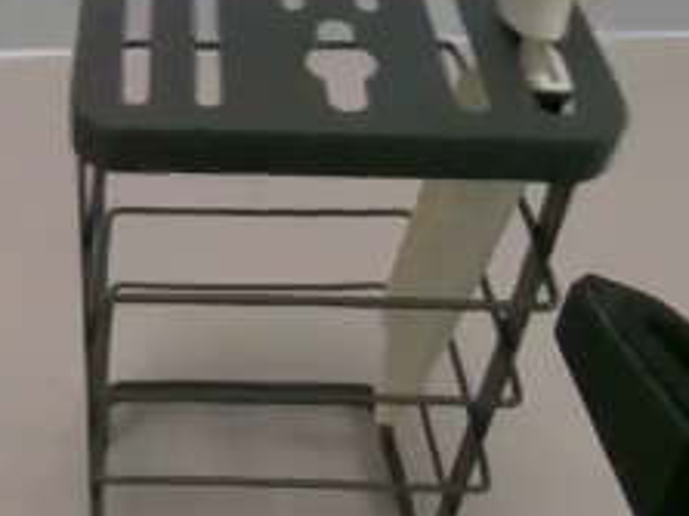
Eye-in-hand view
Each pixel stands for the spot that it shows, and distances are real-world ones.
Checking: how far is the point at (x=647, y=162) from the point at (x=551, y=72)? Approximately 44.4cm
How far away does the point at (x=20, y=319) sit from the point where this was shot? Approximately 44.4cm
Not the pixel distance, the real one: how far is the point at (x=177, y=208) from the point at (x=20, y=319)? Approximately 11.6cm
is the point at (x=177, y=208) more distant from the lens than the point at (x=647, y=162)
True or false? False
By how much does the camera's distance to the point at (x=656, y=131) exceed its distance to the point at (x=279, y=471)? Approximately 29.0cm
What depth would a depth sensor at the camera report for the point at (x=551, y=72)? Approximately 21.8cm
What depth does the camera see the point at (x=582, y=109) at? Approximately 20.8cm
